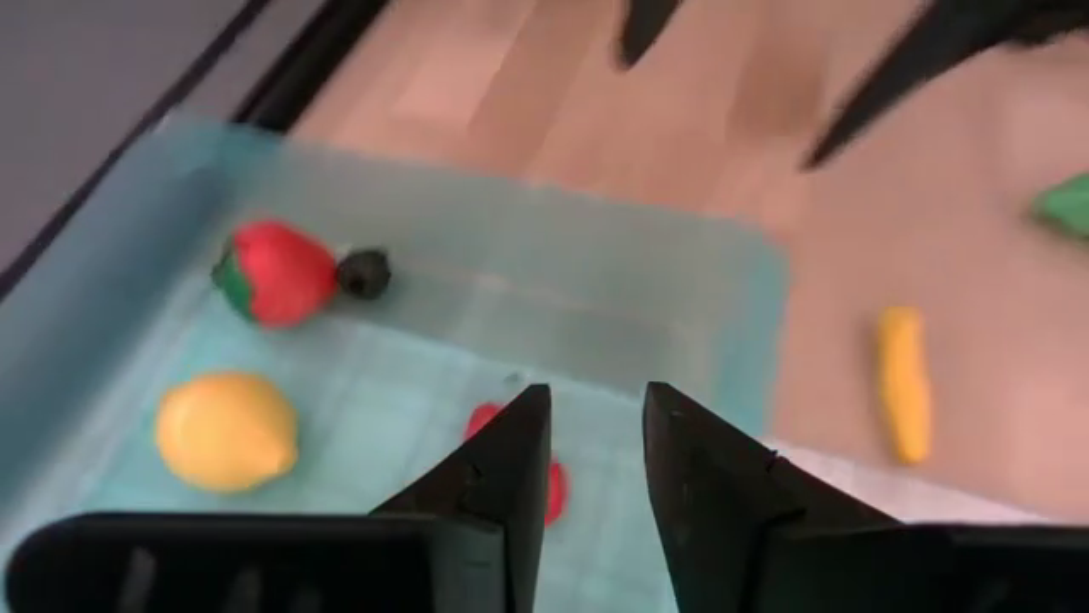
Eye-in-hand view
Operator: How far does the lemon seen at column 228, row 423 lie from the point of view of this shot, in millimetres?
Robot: Close to 192 millimetres.
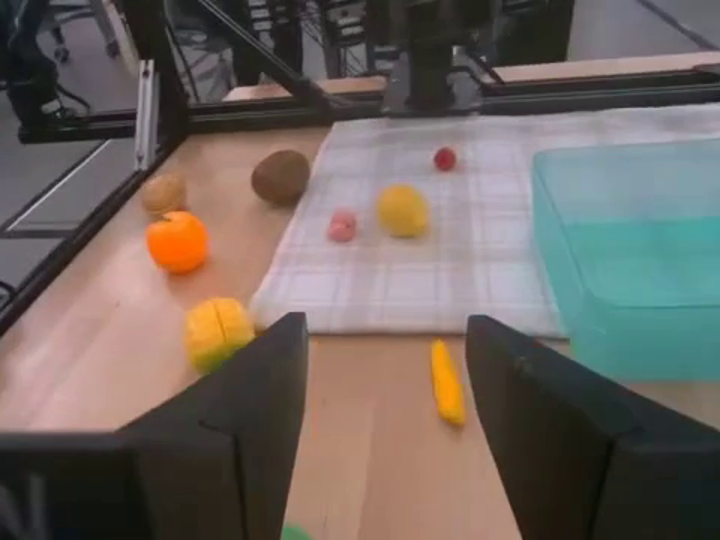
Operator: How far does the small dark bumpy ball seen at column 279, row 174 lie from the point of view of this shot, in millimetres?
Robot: Close to 497 millimetres.
